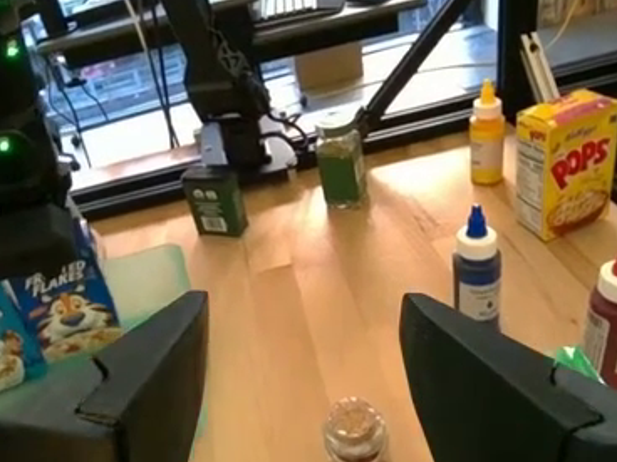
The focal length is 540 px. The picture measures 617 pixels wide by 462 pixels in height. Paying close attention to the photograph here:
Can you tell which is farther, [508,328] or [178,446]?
[508,328]

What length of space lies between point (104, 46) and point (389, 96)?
0.643 meters

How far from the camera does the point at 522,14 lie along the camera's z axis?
0.677m

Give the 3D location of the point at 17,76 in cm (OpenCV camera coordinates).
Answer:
(-18.5, -9.9, 32.5)

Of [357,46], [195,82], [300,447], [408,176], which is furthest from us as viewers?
[357,46]

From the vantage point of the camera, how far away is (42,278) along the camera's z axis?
0.435 meters

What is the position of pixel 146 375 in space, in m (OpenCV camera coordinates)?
(-0.021, 0.019, 0.068)

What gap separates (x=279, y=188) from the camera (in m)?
0.705

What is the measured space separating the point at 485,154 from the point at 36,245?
18.76 inches

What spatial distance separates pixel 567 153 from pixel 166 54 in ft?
2.657

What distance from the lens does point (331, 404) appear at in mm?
424

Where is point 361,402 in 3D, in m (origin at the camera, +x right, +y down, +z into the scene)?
(0.032, 0.109, 0.352)

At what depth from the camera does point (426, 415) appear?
0.096 metres

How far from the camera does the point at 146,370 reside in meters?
0.070

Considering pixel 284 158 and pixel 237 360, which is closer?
pixel 237 360

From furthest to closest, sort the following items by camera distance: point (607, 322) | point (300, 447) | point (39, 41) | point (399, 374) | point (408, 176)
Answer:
point (39, 41) > point (408, 176) > point (399, 374) > point (300, 447) > point (607, 322)

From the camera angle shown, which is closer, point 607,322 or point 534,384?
point 534,384

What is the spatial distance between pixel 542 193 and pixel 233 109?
35.4cm

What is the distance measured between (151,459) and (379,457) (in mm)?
304

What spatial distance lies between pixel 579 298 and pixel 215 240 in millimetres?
373

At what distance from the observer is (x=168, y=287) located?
0.538 meters

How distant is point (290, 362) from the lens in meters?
0.465

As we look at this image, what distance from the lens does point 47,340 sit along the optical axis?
467 mm
